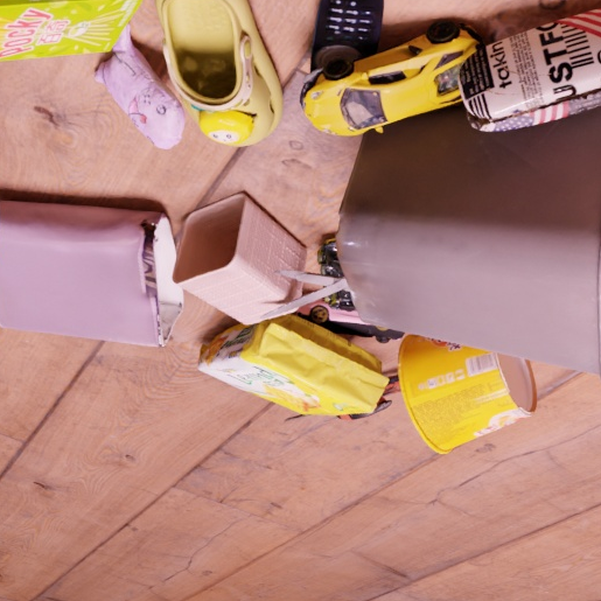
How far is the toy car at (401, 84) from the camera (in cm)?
86.1
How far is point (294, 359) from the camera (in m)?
1.209
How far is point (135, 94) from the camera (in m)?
0.909
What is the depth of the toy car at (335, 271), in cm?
113.0
